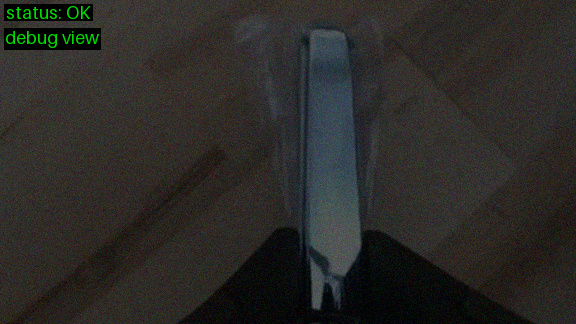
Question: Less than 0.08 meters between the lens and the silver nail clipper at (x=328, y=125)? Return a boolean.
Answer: false

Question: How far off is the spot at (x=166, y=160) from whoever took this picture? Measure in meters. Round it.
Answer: 0.11 meters

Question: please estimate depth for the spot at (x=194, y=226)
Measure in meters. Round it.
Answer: 0.11 meters

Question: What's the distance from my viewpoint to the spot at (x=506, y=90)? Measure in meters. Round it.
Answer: 0.12 meters

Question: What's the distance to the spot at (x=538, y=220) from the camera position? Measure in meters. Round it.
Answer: 0.11 meters

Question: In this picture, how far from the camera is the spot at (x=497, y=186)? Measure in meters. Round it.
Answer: 0.11 meters

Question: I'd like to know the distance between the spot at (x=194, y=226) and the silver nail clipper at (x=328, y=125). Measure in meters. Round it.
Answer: 0.04 meters

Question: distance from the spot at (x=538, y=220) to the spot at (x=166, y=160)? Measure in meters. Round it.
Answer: 0.09 meters

